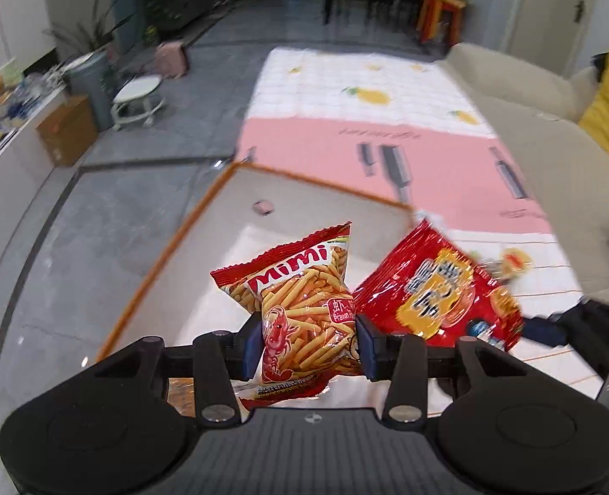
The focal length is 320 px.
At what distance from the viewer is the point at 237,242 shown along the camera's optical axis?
41.2cm

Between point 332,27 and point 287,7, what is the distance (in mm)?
1061

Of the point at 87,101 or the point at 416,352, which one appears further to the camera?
the point at 87,101

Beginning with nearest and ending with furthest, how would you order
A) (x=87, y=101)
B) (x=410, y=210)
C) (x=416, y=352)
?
(x=416, y=352), (x=410, y=210), (x=87, y=101)

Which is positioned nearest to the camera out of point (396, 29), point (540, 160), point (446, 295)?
point (446, 295)

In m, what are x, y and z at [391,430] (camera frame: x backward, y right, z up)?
(-0.055, 0.017, -0.037)

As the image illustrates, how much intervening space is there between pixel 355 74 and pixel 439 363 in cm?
85.4

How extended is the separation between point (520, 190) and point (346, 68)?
0.577m

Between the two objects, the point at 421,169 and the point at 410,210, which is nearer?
the point at 410,210

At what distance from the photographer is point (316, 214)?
365mm

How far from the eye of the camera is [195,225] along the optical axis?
1.017ft

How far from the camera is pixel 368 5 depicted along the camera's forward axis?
2886mm

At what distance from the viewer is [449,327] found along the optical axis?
0.558ft

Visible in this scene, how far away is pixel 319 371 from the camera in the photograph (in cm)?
12.6

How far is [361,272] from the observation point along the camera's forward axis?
0.385m

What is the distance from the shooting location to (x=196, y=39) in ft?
7.233

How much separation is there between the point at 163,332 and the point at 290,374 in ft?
0.734

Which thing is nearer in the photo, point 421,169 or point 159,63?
point 421,169

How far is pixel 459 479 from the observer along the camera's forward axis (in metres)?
0.040

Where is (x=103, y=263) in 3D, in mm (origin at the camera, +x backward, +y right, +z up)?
(-845, -621, -49)

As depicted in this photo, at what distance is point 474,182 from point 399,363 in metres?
0.533

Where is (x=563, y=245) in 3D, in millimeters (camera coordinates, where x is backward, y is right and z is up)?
(-429, 460, 3)
